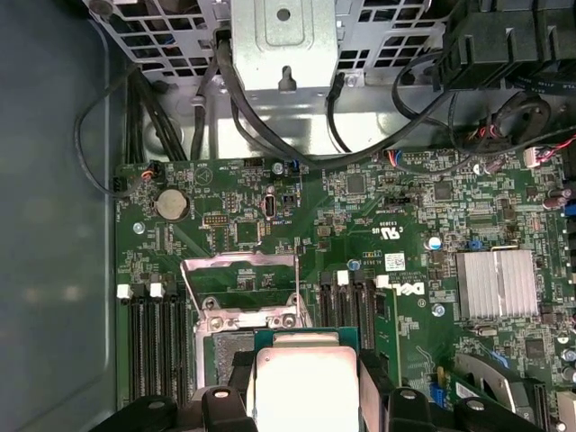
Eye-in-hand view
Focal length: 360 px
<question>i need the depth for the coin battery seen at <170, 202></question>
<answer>Its depth is about 9.2 in.</answer>
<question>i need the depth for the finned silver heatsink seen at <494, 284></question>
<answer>Its depth is about 8.8 in.</answer>
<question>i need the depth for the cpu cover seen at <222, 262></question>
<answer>Its depth is about 9.2 in.</answer>
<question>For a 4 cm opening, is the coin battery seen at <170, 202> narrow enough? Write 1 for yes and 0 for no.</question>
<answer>1</answer>
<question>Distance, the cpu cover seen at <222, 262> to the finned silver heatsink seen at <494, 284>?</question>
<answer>About 6.8 in apart.</answer>
